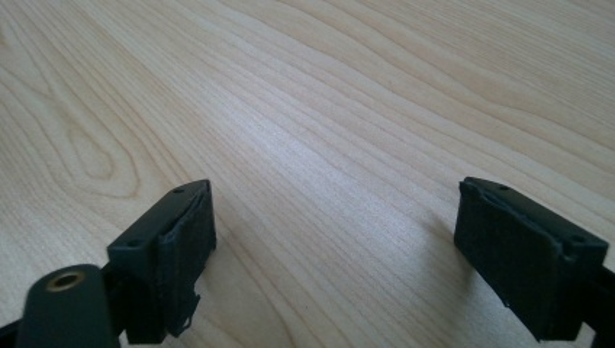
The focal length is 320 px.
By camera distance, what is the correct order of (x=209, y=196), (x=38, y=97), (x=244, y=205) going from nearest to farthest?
1. (x=209, y=196)
2. (x=244, y=205)
3. (x=38, y=97)

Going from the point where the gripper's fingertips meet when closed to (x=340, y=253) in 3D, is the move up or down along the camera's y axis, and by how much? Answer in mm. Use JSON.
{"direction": "down", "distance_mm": 19}

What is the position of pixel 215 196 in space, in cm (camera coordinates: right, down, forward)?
(-3.2, 0.8, 11.0)

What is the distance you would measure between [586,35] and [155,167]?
20.4 centimetres

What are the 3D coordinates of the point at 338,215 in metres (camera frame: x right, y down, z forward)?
(0.011, 0.014, 0.107)

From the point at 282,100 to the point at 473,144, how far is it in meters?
0.078

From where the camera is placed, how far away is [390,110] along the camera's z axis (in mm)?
129

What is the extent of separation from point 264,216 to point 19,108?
115mm

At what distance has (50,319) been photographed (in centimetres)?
4.4

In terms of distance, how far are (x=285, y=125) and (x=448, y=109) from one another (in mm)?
68

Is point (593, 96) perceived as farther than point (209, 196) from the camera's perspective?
Yes

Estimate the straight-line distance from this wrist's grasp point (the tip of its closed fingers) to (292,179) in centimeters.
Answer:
1.5

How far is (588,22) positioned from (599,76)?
0.038 m

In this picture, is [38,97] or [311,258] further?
[38,97]

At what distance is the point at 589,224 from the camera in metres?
0.106

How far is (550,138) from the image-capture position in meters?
0.122

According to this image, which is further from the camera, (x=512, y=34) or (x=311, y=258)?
(x=512, y=34)

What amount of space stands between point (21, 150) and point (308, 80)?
11.5cm

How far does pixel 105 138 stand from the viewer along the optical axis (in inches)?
4.81

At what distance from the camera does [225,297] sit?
0.094 metres

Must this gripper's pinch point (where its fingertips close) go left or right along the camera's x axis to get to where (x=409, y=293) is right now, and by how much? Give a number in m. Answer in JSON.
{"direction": "right", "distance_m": 0.022}

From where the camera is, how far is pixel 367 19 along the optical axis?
0.517ft

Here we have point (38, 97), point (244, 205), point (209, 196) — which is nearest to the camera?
point (209, 196)

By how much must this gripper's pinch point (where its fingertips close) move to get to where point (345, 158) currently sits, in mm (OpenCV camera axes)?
(6, -12, 5)

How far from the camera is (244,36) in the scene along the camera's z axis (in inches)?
5.95

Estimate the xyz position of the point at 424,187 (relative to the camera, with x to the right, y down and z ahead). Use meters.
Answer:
(0.042, 0.005, 0.112)

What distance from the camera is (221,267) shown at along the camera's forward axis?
0.098 metres
